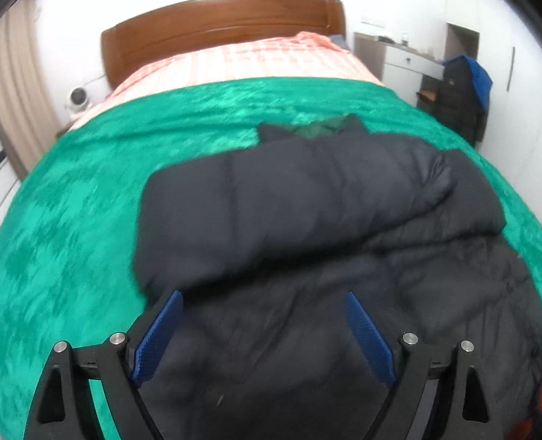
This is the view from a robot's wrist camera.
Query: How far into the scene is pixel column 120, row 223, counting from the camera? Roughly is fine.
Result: 0.30 meters
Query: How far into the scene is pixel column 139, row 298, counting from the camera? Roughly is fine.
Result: 0.22 meters
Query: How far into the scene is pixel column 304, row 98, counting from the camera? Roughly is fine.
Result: 0.66 meters
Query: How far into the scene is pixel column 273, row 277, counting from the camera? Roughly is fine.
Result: 0.20 meters
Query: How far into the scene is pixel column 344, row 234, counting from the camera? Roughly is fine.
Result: 0.20 meters
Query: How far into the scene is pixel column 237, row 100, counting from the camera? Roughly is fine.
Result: 0.66 meters
